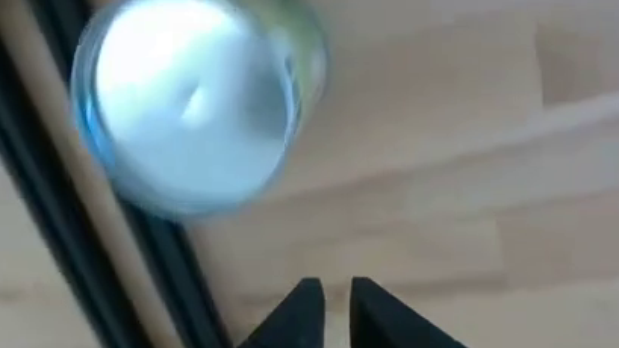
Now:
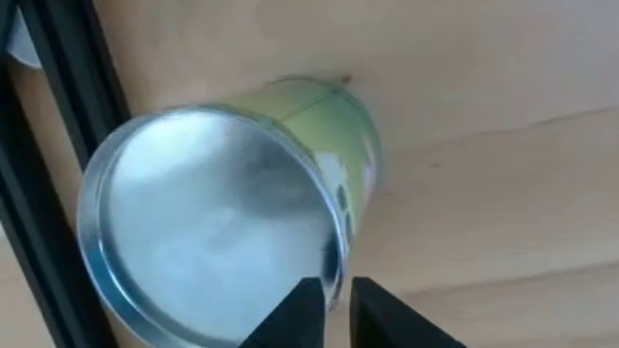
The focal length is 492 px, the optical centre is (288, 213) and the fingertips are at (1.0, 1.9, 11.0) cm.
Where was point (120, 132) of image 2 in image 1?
[99, 16]
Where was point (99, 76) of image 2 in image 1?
out of view
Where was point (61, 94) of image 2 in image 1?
[37, 7]
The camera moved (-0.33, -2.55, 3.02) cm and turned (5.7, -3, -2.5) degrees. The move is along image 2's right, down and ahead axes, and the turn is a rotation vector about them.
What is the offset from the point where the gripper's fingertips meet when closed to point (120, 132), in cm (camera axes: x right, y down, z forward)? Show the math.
Same point in image 1: (99, 16)
Lens distortion: small
With the camera's turn undone = (99, 16) rotated by (-5.7, 3, 2.5) degrees = (141, 67)
Shift in y = 67 - 132 = -65 px
Pixels from centre = 67 - 213 = -146 px
Depth = (focal length · move down - pixels from centre · move ahead) / shift = (492 · (-2.55) - (-146) · 3.02) / (-65) = (-1254.6 - (-440.92)) / (-65) = -813.68 / (-65) = 12.5 cm
Right of the camera = (x - centre x) · depth / focal length = (120 - 288) · 12.5 / 492 = -4.3 cm
Down from the camera = (y - centre y) · depth / focal length = (132 - 213) · 12.5 / 492 = -2.1 cm
Offset = (right, down, depth) - fingertips = (-4.3, -2.1, 12.5) - (1.0, 1.9, 11.0) = (-5.3, -4.0, 1.5) cm
Between the fingers? no
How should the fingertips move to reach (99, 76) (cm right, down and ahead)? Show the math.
Same point in image 1: out of view, so can't triangulate
Estimated depth ≈ 20.3 cm
Right of the camera = (x - centre x) · depth / focal length = (99 - 288) · 20.3 / 492 = -7.8 cm
Down from the camera = (y - centre y) · depth / focal length = (76 - 213) · 20.3 / 492 = -5.7 cm
Offset = (right, down, depth) - fingertips = (-7.8, -5.7, 20.3) - (1.0, 1.9, 11.0) = (-8.8, -7.6, 9.3) cm
Between the fingers? no
